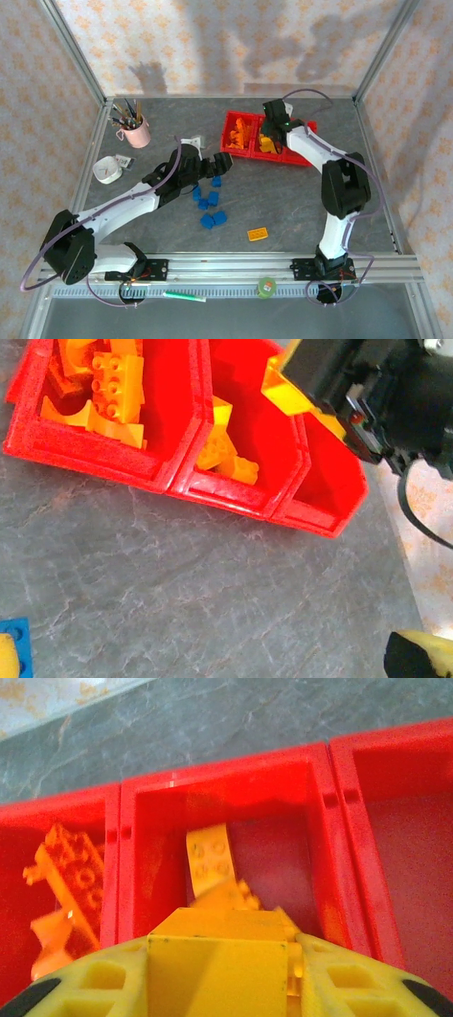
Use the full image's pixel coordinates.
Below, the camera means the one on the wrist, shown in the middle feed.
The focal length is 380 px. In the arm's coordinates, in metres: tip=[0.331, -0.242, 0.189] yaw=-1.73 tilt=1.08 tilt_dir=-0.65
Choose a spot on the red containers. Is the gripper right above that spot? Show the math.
Red containers: pixel (231, 497)
Spot straight below the gripper: (22, 670)
Error right in the image ~ 0.154 m
Error up in the image ~ 0.146 m
Image right, in the arm's axes = (cos(yaw), sin(yaw)) = (cos(-1.73), sin(-1.73)) = (-0.159, -0.987)
Image up, in the arm's axes = (-sin(yaw), cos(yaw)) = (0.987, -0.159)
Move = error right * image right + error up * image up = 0.154 * (-0.159, -0.987) + 0.146 * (0.987, -0.159) = (0.120, -0.175) m
New position = tip + move = (0.331, -0.242) + (0.120, -0.175) = (0.451, -0.417) m
Length of the move = sqrt(0.120**2 + (-0.175)**2) = 0.212 m
Lined up (within 0.02 m)? 0.212 >= 0.02, so no
